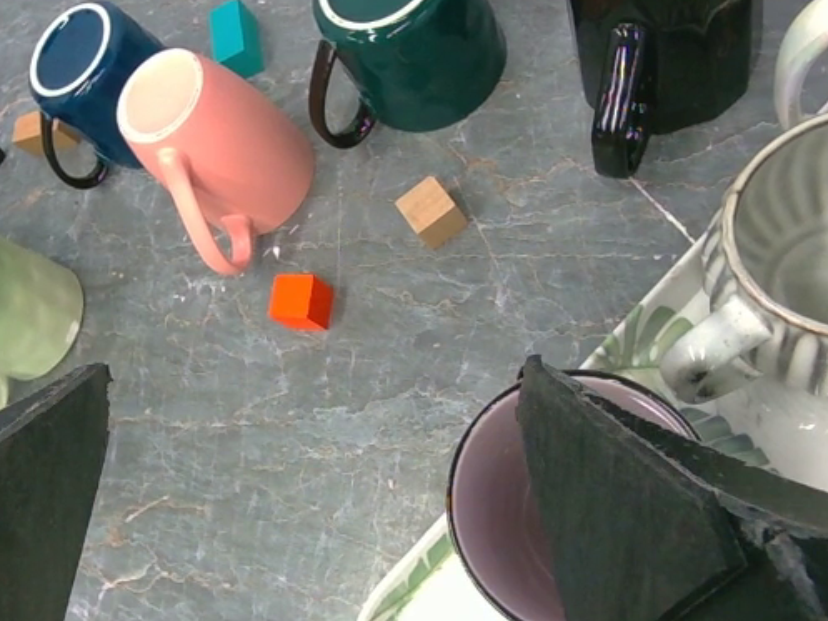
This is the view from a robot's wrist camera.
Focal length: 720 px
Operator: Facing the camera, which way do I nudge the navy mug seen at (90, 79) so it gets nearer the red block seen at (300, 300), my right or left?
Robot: Left
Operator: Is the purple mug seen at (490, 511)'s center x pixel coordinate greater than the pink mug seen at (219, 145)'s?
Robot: Yes
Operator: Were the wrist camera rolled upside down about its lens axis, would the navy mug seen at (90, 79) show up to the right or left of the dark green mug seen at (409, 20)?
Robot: Right
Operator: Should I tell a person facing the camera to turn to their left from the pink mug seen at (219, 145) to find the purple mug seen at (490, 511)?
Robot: Yes
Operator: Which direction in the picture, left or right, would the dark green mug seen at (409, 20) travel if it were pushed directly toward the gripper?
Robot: Left
